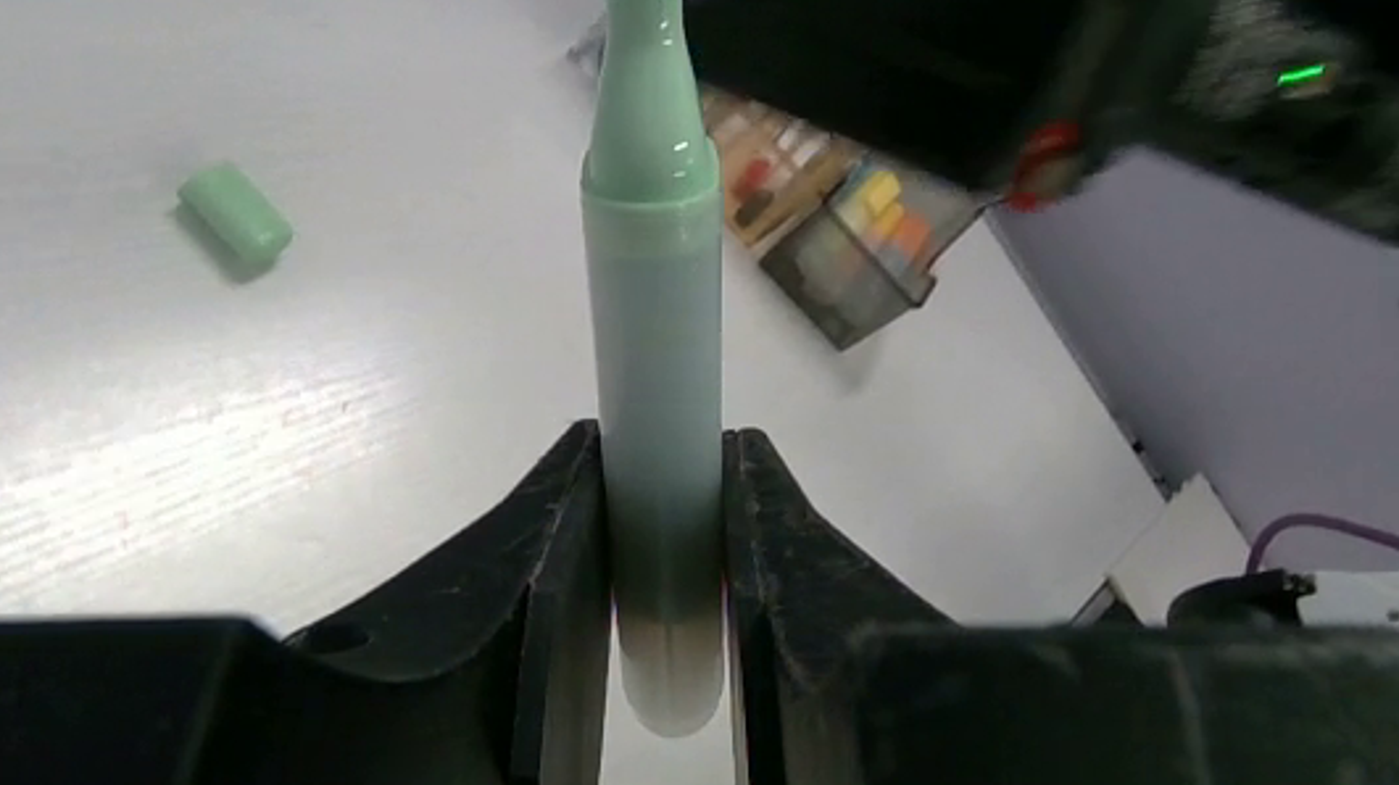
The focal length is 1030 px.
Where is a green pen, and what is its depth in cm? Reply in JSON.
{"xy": [654, 214], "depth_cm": 9.9}
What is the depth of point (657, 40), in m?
0.097
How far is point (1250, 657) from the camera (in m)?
0.034
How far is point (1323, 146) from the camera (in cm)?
23.1
